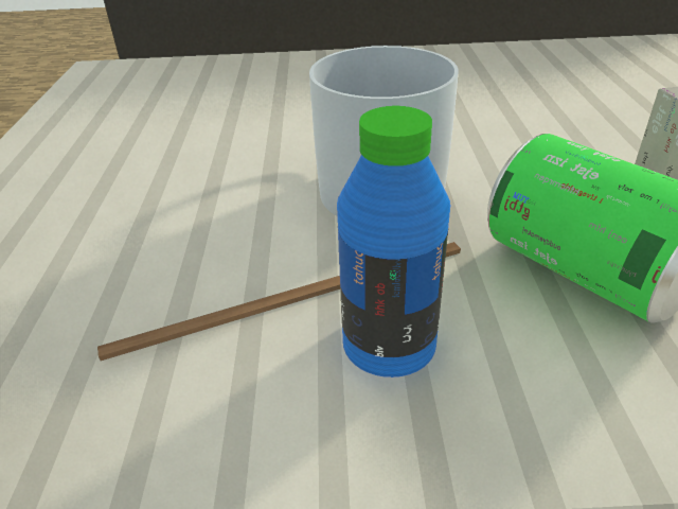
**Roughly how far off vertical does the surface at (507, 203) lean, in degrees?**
16 degrees

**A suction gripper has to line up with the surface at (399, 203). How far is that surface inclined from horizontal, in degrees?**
64 degrees

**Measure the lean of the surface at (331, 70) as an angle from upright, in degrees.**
0 degrees

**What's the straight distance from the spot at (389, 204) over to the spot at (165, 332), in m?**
0.158 m

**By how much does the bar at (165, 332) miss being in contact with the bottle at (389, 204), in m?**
0.026 m

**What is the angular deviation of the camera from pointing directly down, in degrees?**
52 degrees

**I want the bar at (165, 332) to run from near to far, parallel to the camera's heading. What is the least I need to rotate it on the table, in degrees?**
69 degrees

